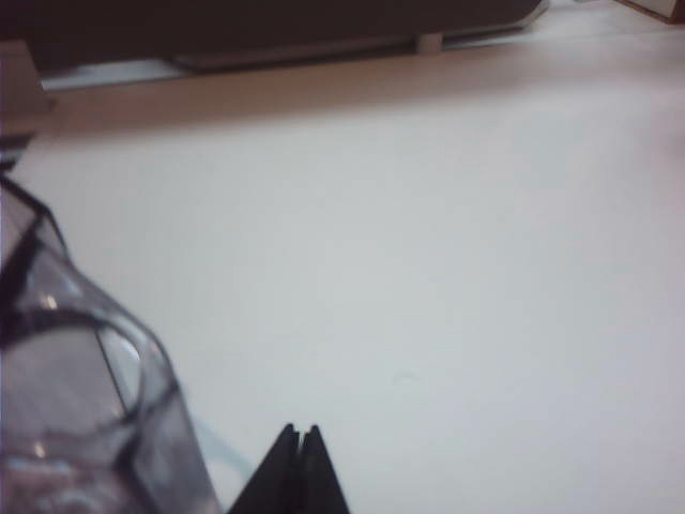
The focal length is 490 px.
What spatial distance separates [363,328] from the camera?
20.1 cm

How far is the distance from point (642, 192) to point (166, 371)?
10.09 inches

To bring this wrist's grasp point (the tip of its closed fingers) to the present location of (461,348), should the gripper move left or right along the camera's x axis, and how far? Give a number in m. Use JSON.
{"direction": "right", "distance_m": 0.053}

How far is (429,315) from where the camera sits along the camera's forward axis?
205 mm

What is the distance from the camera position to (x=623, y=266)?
0.733 ft

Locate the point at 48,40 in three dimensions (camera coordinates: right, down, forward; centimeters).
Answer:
(-23.4, -16.8, 38.0)

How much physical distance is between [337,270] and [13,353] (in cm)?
13.4

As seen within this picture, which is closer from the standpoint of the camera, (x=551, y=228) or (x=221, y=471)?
(x=221, y=471)

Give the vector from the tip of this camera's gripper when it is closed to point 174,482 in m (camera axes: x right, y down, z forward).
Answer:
(-0.045, 0.033, 0.056)

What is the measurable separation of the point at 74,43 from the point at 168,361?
1.051 ft

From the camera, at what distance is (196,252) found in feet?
0.798

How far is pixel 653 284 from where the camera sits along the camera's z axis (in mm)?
214

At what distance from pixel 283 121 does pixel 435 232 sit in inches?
6.44

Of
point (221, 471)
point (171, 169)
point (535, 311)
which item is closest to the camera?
point (221, 471)

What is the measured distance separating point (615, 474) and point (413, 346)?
0.254 ft

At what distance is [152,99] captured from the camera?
15.54 inches

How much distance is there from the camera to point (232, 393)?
179 mm

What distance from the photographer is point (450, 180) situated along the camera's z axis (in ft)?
0.933

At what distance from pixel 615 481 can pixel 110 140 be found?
1.135 feet

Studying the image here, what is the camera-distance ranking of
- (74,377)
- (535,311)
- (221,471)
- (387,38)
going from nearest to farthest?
(221,471) → (74,377) → (535,311) → (387,38)

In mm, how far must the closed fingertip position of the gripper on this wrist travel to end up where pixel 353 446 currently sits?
72

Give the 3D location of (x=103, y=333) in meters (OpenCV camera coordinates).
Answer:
(-0.101, 0.032, 0.201)

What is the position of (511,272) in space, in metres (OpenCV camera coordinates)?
(0.074, 0.008, 0.223)

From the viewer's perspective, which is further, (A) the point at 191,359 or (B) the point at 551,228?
(B) the point at 551,228

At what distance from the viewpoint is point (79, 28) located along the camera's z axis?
1.242 ft

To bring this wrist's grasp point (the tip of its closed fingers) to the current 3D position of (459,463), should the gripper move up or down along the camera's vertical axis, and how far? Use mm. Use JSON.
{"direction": "down", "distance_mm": 29}

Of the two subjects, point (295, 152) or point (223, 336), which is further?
point (295, 152)
